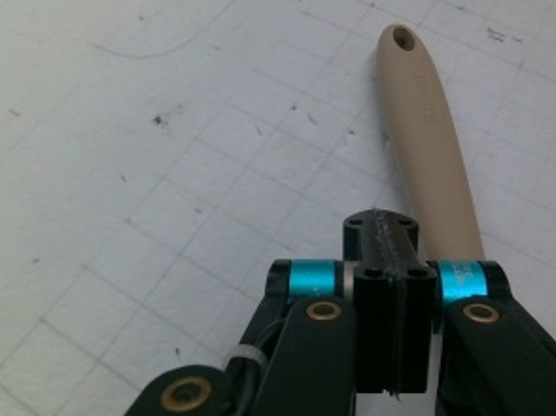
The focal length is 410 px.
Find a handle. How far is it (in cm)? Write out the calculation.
Location: (418, 123)
Endpoints: (396, 153), (456, 136)
Size in the image = sqrt((456 - 396)^2 + (153 - 136)^2) = 62 px
True size: about 2.2 cm
Depth = focal length * true size / size in the image = 410 * 2.2 / 62 = 14.5 cm
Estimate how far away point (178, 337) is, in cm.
12.7
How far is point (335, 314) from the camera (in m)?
0.071
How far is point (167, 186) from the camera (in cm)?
14.8
